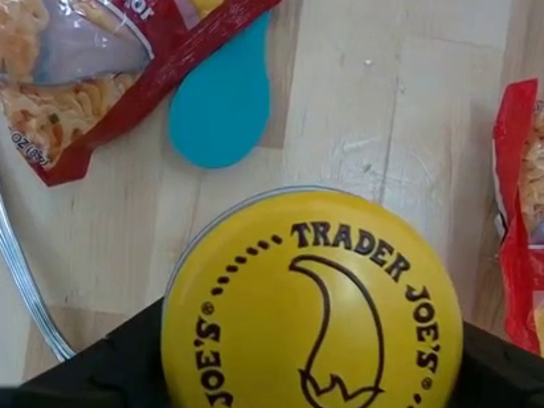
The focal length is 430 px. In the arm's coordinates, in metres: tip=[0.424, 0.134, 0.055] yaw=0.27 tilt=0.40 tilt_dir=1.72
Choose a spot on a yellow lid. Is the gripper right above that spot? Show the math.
Yellow lid: pixel (311, 343)
Spot straight below the gripper: (293, 303)
Gap right in the picture ~ -0.003 m
Gap up in the picture ~ 0.000 m
Picture right, in the arm's axes = (cos(yaw), sin(yaw)) = (cos(0.27), sin(0.27)) = (0.964, 0.267)
Picture up, in the arm's axes = (-sin(yaw), cos(yaw)) = (-0.267, 0.964)
Move = gap right * picture right + gap up * picture up = -0.003 * (0.964, 0.267) + 0.000 * (-0.267, 0.964) = (-0.003, -0.001) m
Goal = tip + move = (0.424, 0.134) + (-0.003, -0.001) = (0.421, 0.133) m
Distance to move = sqrt((-0.003)**2 + (-0.001)**2) = 0.003 m
Lined up (within 0.02 m)? 0.003 < 0.02, so yes
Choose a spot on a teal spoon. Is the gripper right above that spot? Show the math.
Teal spoon: pixel (220, 102)
Spot straight below the gripper: (293, 303)
Gap right in the picture ~ -0.019 m
Gap up in the picture ~ 0.069 m
Picture right, in the arm's axes = (cos(yaw), sin(yaw)) = (cos(0.27), sin(0.27)) = (0.964, 0.267)
Picture up, in the arm's axes = (-sin(yaw), cos(yaw)) = (-0.267, 0.964)
Move = gap right * picture right + gap up * picture up = -0.019 * (0.964, 0.267) + 0.069 * (-0.267, 0.964) = (-0.037, 0.061) m
Goal = tip + move = (0.424, 0.134) + (-0.037, 0.061) = (0.387, 0.195) m
Distance to move = sqrt((-0.037)**2 + 0.061**2) = 0.071 m
Lined up (within 0.02 m)? 0.071 >= 0.02, so no
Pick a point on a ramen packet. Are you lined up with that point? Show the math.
Ramen packet: pixel (88, 51)
Spot straight below the gripper: (293, 303)
Gap right in the picture ~ -0.059 m
Gap up in the picture ~ 0.075 m
Picture right, in the arm's axes = (cos(yaw), sin(yaw)) = (cos(0.27), sin(0.27)) = (0.964, 0.267)
Picture up, in the arm's axes = (-sin(yaw), cos(yaw)) = (-0.267, 0.964)
Move = gap right * picture right + gap up * picture up = -0.059 * (0.964, 0.267) + 0.075 * (-0.267, 0.964) = (-0.077, 0.057) m
Goal = tip + move = (0.424, 0.134) + (-0.077, 0.057) = (0.347, 0.191) m
Distance to move = sqrt((-0.077)**2 + 0.057**2) = 0.096 m
Lined up (within 0.02 m)? 0.096 >= 0.02, so no
